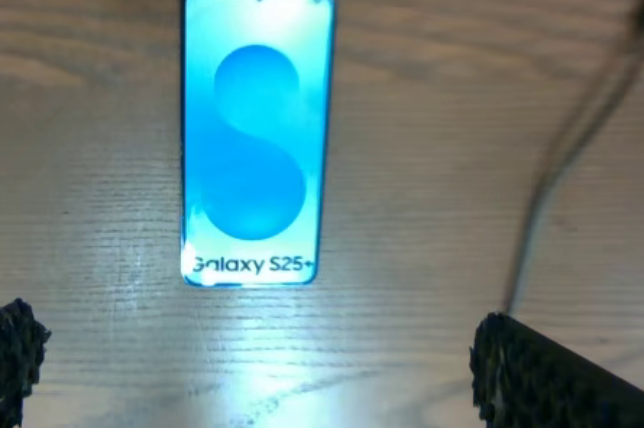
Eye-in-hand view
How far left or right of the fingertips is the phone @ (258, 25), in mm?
Right by 1 mm.
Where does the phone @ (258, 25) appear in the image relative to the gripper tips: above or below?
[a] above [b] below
a
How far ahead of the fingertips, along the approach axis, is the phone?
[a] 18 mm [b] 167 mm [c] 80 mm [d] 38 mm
b
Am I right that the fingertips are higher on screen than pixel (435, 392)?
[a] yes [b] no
a
